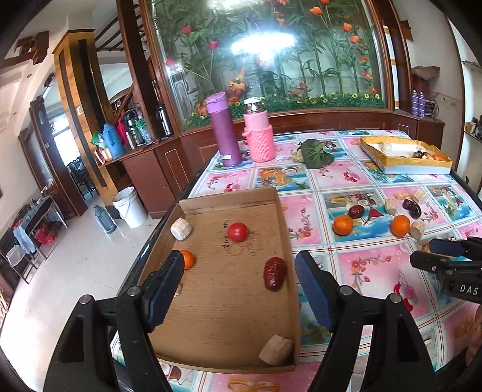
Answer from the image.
Which one is closer to the lens, the purple flask near (216,102) or the shallow brown cardboard tray near (216,328), in this image?
shallow brown cardboard tray

Calculate the distance from the shallow brown cardboard tray near (216,328) to the dark red date near (275,267). Measure in m. Digits only.
0.11

Give me the width of the dark red date near (275,267), please. Measure in m. Digits only.
0.03

How wide is the red tomato near (238,230) from the gripper's point of view, in m? Digits only.
0.03

Is it the red tomato near (238,230) or the dark red date near (275,267) that's closer to the camera?
dark red date

